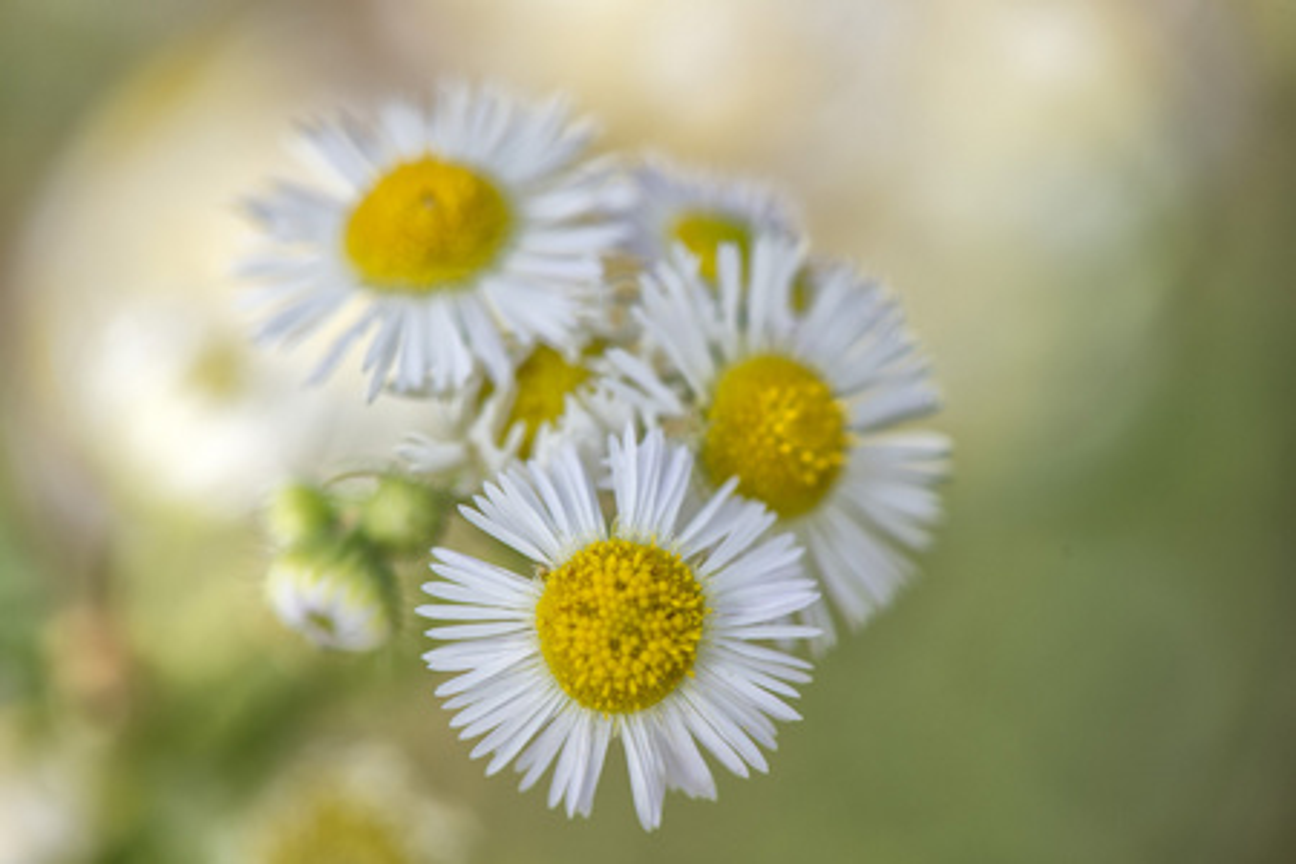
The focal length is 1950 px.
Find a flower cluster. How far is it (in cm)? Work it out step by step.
Location: (603, 430)
Endpoints: (378, 113), (793, 718)
Apparent span = sqrt((793 - 378)^2 + (718 - 113)^2) = 734 px
Physical span: about 3.0 cm
Distance from the camera = focal length * physical span / apparent span = 1950 * 3.0 / 734 = 8.0 cm
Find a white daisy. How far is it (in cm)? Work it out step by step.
Location: (802, 410)
Endpoints: (684, 252), (908, 571)
Apparent span = sqrt((908 - 684)^2 + (571 - 252)^2) = 390 px
Physical span: about 1.7 cm
Distance from the camera = focal length * physical span / apparent span = 1950 * 1.7 / 390 = 8.5 cm
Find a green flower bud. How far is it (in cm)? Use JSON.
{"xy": [335, 591], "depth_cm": 7.9}
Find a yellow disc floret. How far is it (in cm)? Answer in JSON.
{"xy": [620, 626], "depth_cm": 7.3}
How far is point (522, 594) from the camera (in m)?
0.074
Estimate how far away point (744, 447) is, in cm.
8.0
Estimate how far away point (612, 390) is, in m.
0.077
